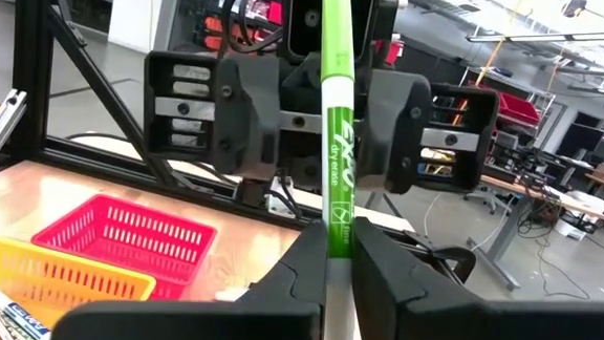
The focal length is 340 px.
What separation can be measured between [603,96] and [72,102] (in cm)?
624.7

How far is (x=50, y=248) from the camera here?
300mm

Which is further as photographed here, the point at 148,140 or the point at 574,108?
the point at 574,108

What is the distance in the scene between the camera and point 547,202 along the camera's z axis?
2.25 metres

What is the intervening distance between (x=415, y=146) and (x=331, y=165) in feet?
0.28

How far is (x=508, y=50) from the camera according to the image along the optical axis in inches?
177.00

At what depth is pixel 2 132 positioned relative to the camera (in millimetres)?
458

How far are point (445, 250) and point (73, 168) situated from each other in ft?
2.10

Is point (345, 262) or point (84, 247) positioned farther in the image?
point (84, 247)

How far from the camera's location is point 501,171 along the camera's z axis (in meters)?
2.32

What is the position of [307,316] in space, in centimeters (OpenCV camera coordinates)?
(0.1, 1.5, 3.4)

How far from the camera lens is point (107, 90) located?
0.49 m

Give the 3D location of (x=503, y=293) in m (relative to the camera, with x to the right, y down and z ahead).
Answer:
(1.432, 0.875, 2.370)

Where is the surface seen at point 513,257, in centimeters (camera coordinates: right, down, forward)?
(191.3, 79.3, 302.9)

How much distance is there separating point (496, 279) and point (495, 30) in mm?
3382

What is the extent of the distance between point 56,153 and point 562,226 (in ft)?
16.03

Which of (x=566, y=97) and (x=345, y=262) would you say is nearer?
(x=345, y=262)

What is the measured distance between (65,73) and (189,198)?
3917 mm

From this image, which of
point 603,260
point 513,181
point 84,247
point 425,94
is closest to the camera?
point 425,94

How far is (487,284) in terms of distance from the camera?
2408mm

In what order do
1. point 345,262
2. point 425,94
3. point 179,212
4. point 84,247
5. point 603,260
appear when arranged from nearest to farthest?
point 345,262, point 425,94, point 84,247, point 179,212, point 603,260

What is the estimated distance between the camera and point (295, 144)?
0.592 ft

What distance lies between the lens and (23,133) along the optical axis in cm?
50.0
